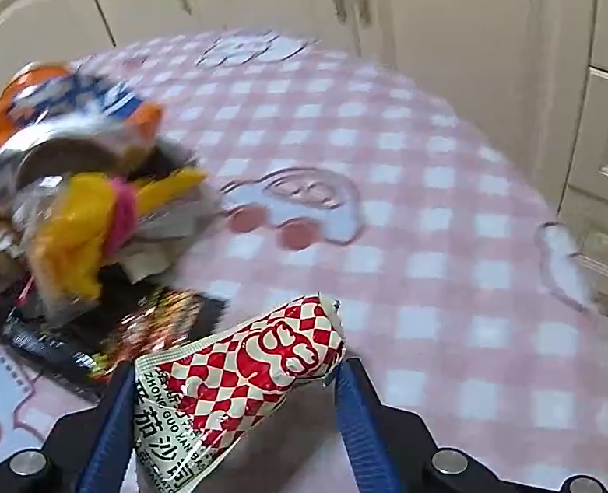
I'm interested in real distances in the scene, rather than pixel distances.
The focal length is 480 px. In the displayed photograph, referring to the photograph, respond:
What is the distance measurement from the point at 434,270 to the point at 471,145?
0.079m

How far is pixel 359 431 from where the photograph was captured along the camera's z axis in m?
0.099

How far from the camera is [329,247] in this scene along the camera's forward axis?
18.3cm

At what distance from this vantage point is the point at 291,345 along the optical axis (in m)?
0.120

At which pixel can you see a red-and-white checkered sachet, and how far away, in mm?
(237, 386), 112 mm

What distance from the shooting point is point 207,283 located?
18.1cm

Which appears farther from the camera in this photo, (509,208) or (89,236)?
(509,208)

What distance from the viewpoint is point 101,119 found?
161 mm

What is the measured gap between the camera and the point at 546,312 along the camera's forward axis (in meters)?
0.148

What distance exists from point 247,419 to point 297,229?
97mm

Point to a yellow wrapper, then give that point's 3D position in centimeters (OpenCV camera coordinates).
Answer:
[82, 231], at (-7.4, -0.5, 14.9)

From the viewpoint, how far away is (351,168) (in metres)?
0.213

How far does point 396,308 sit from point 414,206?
50 mm

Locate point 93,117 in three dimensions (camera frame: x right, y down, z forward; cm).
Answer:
(-7.6, -4.8, 16.0)

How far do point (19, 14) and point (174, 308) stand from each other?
1205mm

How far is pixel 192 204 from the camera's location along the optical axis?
201 millimetres

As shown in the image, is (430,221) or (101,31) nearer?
(430,221)

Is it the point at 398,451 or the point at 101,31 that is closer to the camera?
the point at 398,451

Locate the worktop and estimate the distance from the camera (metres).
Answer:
(471,254), 0.170 metres

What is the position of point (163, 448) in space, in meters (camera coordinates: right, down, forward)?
(-0.032, 0.047, 0.101)
